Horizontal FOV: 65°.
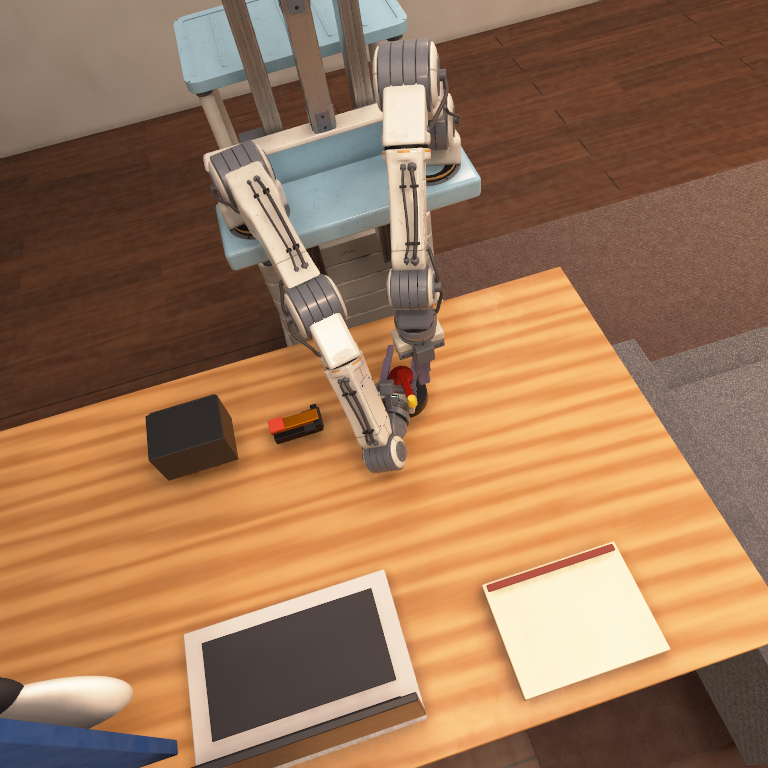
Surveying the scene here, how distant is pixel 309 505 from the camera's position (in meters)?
1.143

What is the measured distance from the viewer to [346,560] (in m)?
1.077

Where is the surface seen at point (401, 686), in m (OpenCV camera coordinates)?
(0.028, 0.478, 0.944)

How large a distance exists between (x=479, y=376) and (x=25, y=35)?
2.927 metres

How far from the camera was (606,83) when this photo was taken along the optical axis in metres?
3.019

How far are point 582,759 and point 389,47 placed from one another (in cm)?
161.8

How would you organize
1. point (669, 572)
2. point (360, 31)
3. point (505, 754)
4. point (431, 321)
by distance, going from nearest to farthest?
1. point (431, 321)
2. point (669, 572)
3. point (360, 31)
4. point (505, 754)

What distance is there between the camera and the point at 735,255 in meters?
2.311

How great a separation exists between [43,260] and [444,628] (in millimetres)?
2585

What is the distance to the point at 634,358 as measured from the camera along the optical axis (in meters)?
1.411

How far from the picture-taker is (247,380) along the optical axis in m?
1.319

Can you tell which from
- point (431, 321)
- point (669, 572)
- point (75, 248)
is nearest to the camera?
point (431, 321)

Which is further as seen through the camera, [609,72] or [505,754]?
[609,72]

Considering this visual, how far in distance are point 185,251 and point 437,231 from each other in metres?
1.120

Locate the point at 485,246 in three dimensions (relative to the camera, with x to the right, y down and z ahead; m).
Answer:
(0.420, -0.570, 2.475)

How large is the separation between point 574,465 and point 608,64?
2.802m

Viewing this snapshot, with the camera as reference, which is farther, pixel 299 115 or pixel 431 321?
pixel 299 115

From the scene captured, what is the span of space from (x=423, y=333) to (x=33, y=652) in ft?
2.877

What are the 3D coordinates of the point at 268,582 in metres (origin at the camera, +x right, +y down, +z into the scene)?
(-0.207, 0.355, 1.070)

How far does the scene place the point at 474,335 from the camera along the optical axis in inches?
52.05

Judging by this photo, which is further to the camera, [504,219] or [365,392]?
[504,219]

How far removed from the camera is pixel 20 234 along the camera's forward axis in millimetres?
2848

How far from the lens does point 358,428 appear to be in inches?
41.25
